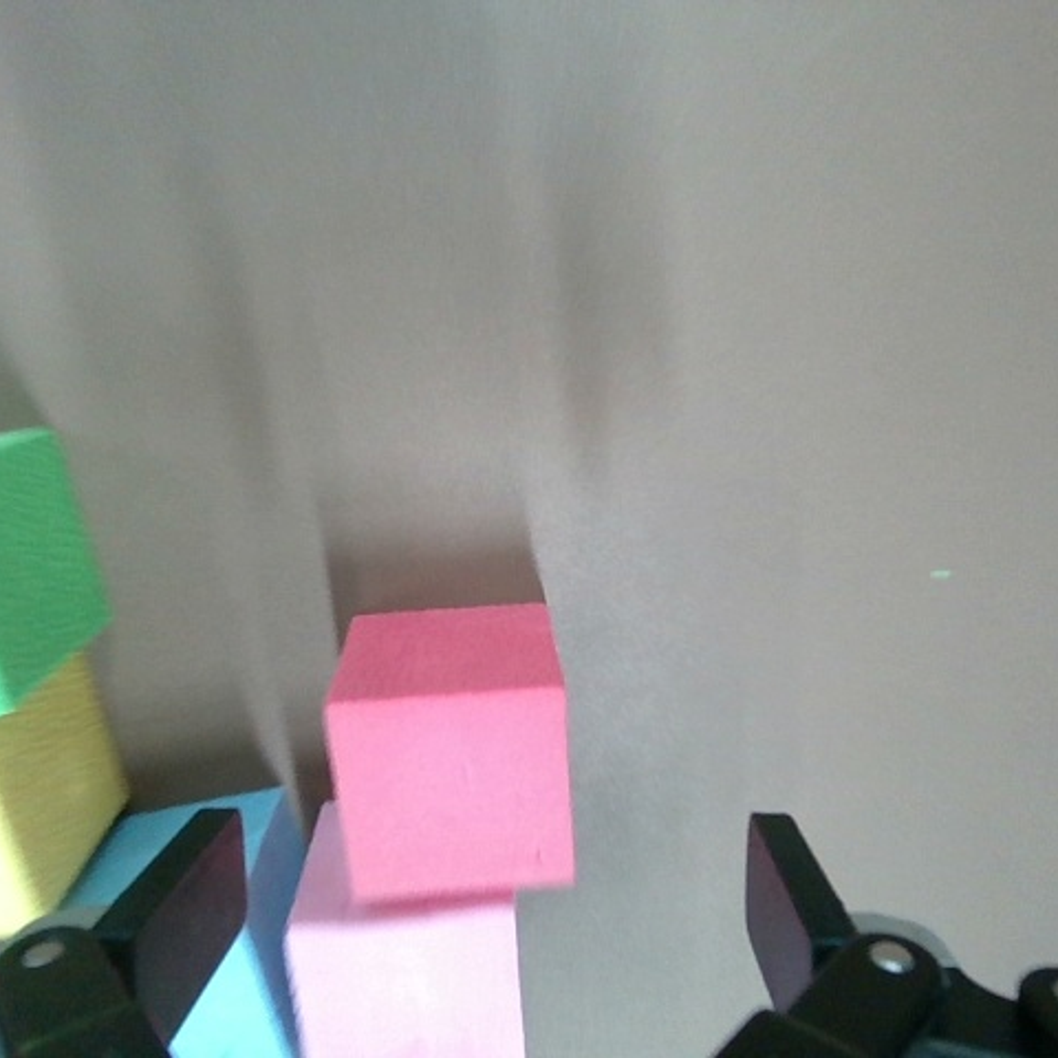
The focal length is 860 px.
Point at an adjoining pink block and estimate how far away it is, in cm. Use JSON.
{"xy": [406, 973], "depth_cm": 21.5}
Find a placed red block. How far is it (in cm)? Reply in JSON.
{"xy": [448, 752], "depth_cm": 19.5}
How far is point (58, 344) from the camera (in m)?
0.231
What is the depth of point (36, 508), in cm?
22.5
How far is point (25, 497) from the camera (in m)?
0.220
